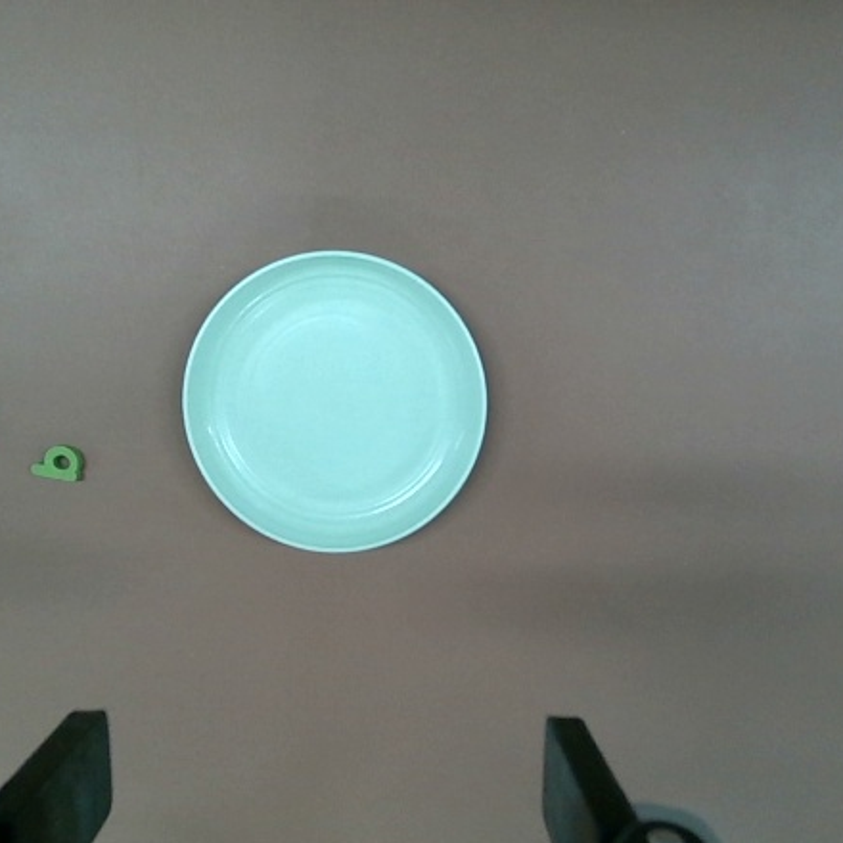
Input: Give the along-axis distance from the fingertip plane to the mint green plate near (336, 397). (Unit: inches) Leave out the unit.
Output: 13.8
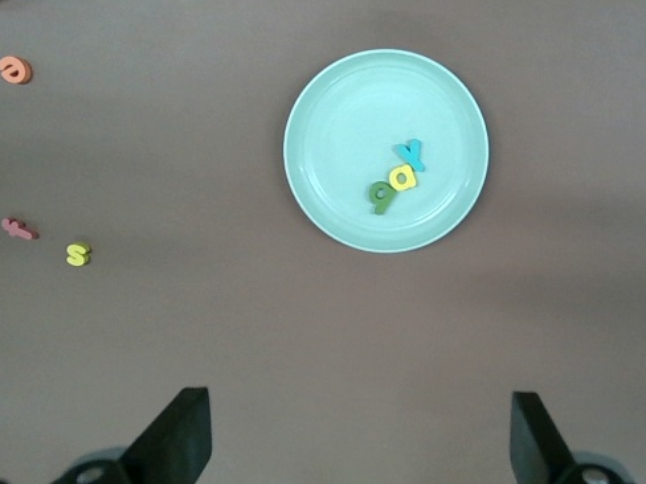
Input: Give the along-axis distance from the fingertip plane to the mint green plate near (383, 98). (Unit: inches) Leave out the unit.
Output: 14.1
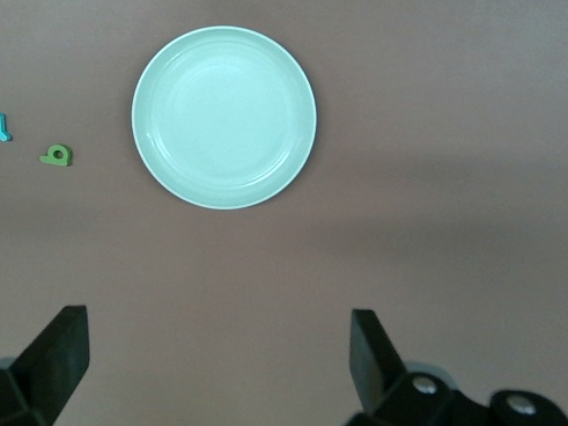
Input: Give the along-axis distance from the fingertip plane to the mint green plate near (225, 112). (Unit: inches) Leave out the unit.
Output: 13.7
